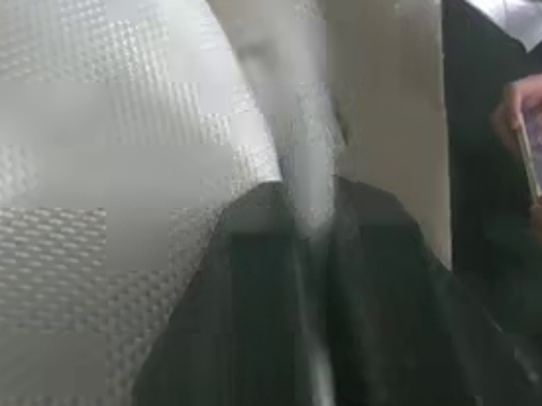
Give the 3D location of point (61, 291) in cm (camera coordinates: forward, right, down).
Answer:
(8.6, -2.3, 1.0)

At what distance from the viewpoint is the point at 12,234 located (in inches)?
3.45

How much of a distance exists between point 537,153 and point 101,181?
85.9 centimetres

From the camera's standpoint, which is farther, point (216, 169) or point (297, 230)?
point (216, 169)

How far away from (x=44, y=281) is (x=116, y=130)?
0.080 ft

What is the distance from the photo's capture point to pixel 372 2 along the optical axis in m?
0.298

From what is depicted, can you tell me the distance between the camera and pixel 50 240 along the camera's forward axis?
0.089 m

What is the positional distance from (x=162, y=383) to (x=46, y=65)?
0.181 feet

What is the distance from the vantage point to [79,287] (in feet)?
0.288

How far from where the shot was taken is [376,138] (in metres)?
0.254

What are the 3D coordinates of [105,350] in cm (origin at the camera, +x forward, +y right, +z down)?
(8.5, -1.8, 1.6)

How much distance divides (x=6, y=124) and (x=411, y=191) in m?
0.179

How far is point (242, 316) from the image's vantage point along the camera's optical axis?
0.067 meters

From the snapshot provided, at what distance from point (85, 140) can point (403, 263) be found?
0.153 feet

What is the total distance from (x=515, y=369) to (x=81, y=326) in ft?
0.150

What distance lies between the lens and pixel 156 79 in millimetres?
109

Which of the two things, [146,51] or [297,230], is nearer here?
[297,230]

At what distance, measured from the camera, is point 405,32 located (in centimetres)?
30.6

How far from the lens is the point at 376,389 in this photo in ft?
0.204

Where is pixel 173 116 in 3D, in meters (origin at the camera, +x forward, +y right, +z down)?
(0.106, -0.013, -0.012)
